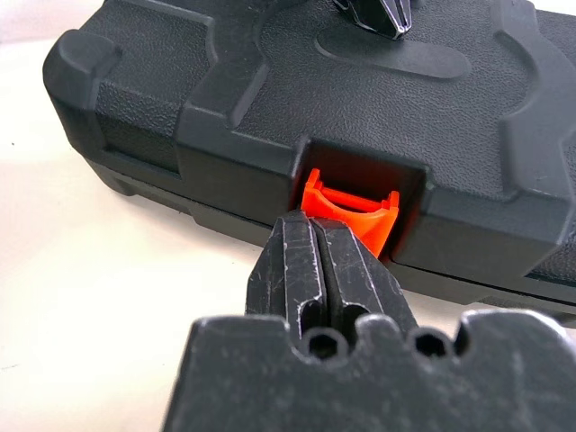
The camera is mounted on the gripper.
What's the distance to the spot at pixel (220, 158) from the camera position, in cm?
Around 11.0 cm.
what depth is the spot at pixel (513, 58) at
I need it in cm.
The camera is 13.5 cm from the spot at pixel (513, 58).
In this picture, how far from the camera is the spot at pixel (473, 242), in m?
The spot at pixel (473, 242) sits about 0.103 m away.
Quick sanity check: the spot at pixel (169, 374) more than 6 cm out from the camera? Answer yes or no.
Yes
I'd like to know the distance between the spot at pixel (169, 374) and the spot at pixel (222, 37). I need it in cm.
I get 12.5 cm.
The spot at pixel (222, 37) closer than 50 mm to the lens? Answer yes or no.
No
